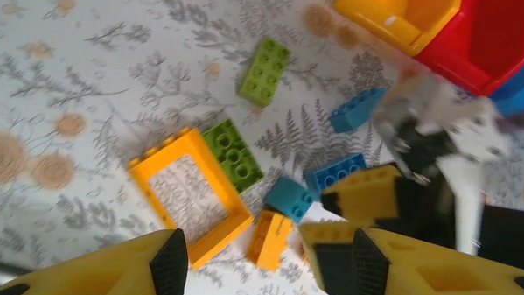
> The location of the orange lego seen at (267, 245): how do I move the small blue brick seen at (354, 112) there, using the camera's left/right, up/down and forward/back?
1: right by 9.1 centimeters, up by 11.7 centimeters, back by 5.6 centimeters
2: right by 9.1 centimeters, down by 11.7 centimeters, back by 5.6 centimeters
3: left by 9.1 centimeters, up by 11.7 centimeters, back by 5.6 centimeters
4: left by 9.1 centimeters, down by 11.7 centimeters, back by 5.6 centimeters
4: left by 9.1 centimeters, down by 11.7 centimeters, back by 5.6 centimeters
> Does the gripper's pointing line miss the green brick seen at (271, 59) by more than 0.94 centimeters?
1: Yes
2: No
1: Yes
